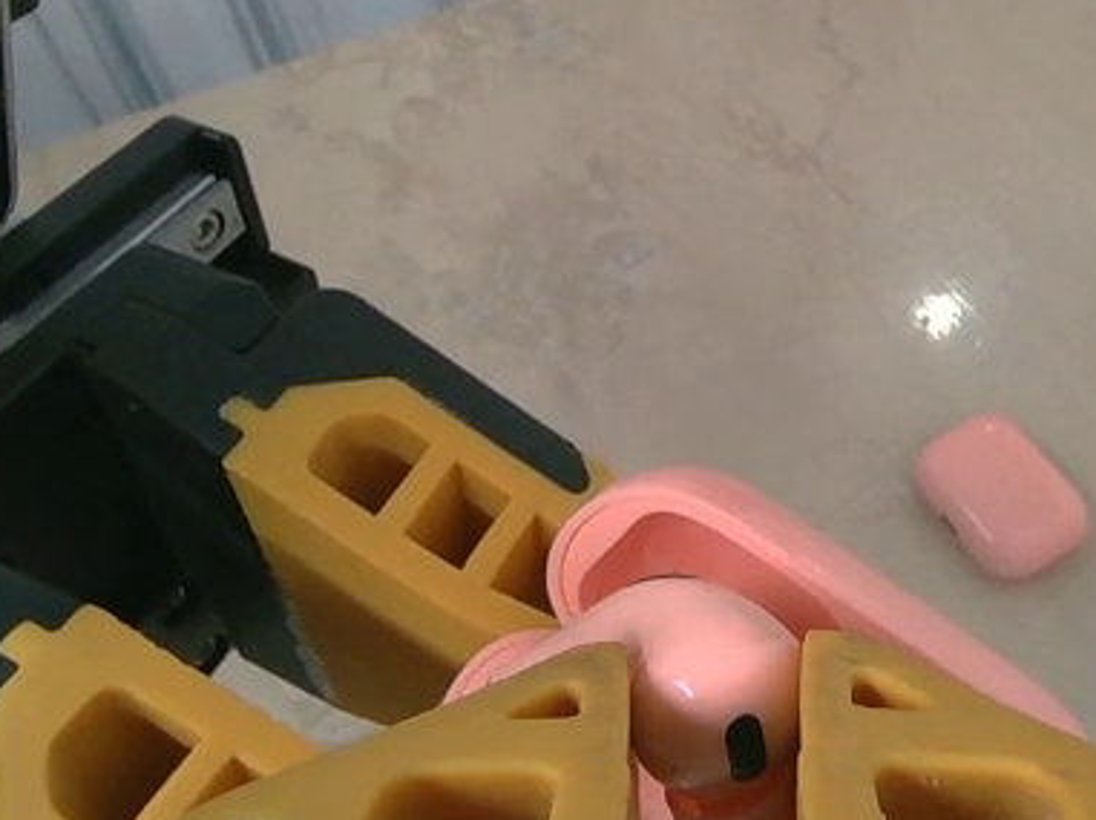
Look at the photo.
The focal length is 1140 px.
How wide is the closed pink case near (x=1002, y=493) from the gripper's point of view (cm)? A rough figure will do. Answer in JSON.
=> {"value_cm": 6}
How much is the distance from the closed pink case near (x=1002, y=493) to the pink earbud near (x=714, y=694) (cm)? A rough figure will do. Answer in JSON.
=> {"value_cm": 34}
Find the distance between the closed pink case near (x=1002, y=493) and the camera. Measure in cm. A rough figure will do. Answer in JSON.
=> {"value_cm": 40}
